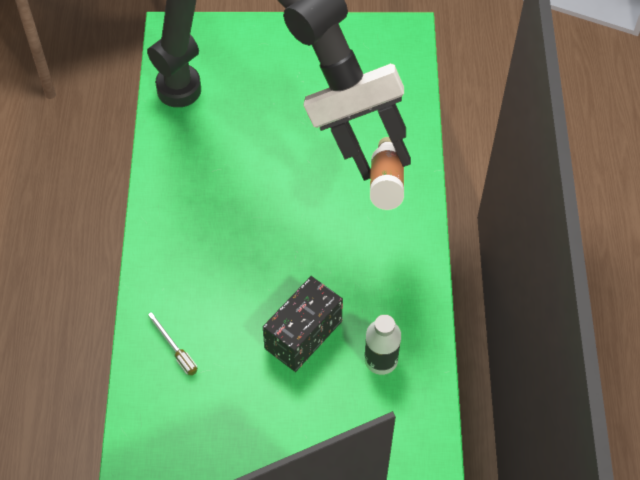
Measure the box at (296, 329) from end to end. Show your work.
Real size ~ 13.8 cm
Endpoints: (273, 355), (332, 291)
Size in pixels = sqrt((332 - 273)**2 + (355 - 291)**2) = 87 px
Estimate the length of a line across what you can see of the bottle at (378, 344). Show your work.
Real size ~ 5.2 cm
Endpoints: (365, 343), (399, 346)
Size in pixels = sqrt((399 - 365)**2 + (346 - 343)**2) = 34 px
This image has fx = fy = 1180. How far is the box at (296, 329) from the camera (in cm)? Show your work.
Depth = focal length * real size / size in pixels = 1180 * 13.8 / 87 = 187.2 cm
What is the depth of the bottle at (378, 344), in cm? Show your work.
Depth = focal length * real size / size in pixels = 1180 * 5.2 / 34 = 180.5 cm
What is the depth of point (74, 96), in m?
3.101
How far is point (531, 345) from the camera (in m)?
2.162
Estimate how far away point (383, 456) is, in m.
1.440
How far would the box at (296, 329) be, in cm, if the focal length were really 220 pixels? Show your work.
Depth = focal length * real size / size in pixels = 220 * 13.8 / 87 = 34.9 cm
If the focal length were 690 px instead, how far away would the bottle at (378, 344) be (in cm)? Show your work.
Depth = focal length * real size / size in pixels = 690 * 5.2 / 34 = 105.5 cm
